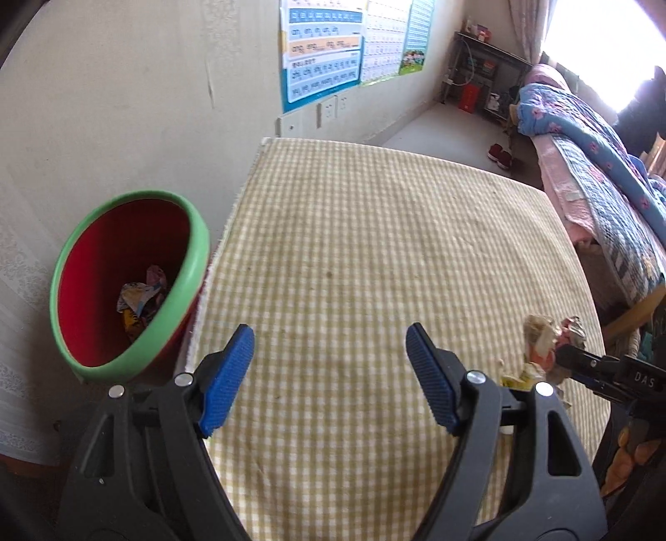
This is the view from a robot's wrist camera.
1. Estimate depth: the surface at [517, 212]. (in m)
0.327 m from the camera.
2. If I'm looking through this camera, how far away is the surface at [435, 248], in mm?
Estimated at 271 mm.
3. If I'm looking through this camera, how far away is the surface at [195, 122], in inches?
Estimated at 15.1 in.
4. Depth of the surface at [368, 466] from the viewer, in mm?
It's roughly 149 mm from the lens.
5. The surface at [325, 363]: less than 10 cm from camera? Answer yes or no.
No
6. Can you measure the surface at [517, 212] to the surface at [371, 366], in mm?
roughly 337 mm
